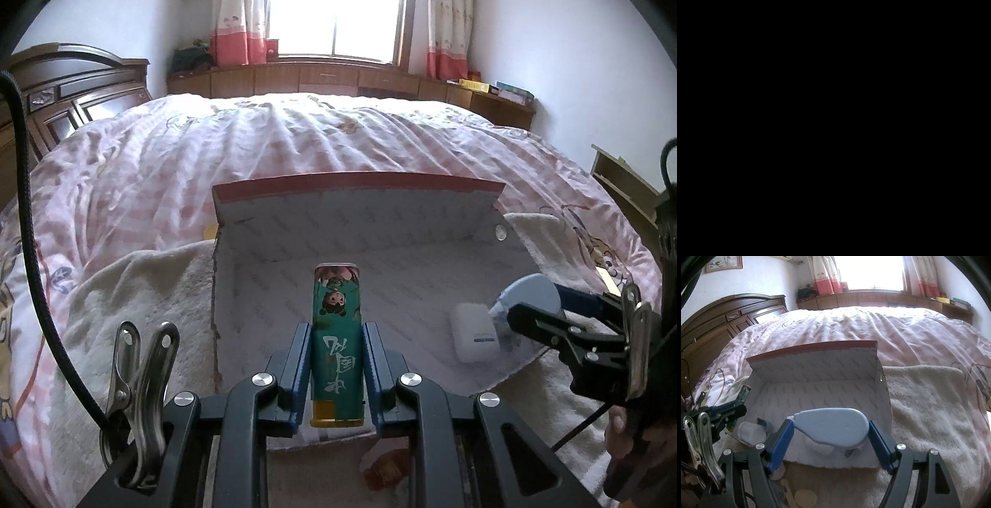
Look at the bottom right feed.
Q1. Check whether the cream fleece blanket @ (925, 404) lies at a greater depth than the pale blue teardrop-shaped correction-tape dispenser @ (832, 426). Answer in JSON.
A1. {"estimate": true}

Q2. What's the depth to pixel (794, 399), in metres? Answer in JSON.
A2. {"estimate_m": 0.238}

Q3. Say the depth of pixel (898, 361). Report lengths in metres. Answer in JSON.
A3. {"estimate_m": 0.270}

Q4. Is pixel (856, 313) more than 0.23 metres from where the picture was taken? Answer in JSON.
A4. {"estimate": true}

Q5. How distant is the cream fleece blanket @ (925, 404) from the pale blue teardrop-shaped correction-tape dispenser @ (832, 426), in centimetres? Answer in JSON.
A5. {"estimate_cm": 18.0}

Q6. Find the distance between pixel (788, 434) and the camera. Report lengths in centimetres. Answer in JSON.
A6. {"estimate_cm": 9.3}

